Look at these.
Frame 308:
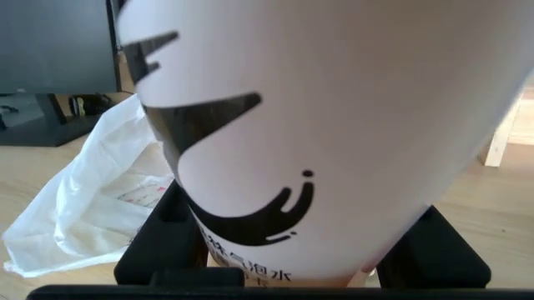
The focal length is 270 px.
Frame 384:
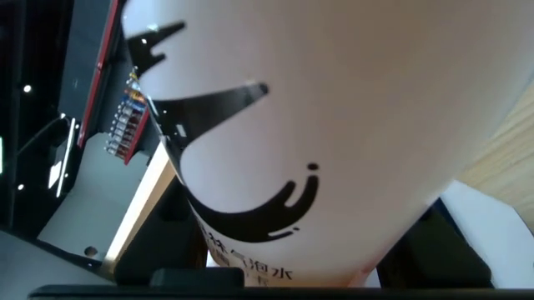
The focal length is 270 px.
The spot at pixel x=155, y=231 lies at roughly 7.8cm from the camera.
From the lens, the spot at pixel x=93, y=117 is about 219.3cm away.
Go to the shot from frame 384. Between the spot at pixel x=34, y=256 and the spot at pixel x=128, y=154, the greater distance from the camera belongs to the spot at pixel x=128, y=154.
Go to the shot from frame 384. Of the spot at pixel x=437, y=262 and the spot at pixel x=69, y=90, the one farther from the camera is the spot at pixel x=69, y=90.
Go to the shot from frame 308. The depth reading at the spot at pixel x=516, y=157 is 43.0cm.
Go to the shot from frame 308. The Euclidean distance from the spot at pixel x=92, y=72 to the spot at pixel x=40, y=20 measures 14.9cm.
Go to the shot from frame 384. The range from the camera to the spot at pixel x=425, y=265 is 6.8cm.
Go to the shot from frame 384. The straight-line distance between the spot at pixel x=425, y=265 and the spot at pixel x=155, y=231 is 7.2cm.
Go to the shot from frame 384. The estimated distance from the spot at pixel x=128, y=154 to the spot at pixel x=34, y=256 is 194.9cm.
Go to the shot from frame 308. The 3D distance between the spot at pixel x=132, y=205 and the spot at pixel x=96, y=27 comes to 40.8cm.
